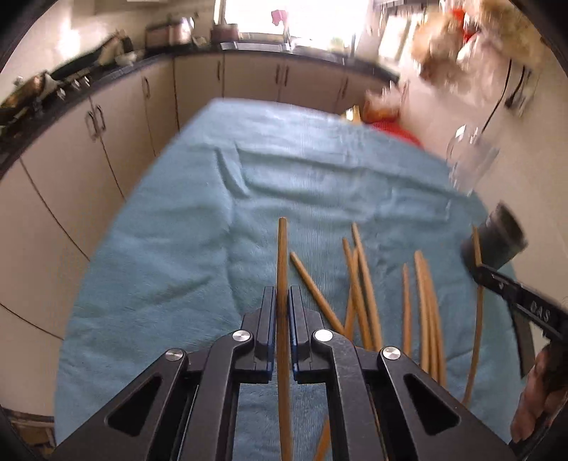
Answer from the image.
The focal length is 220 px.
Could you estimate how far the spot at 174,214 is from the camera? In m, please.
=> Close to 0.214 metres.
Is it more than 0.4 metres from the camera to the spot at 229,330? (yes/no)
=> No.
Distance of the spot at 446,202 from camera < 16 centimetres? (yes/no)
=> No.
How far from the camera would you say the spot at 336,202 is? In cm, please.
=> 26.7 centimetres from the camera.
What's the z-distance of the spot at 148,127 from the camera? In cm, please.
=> The camera is 99.0 centimetres from the spot at 148,127.
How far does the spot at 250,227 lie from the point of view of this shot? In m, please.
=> 0.221 metres, roughly.
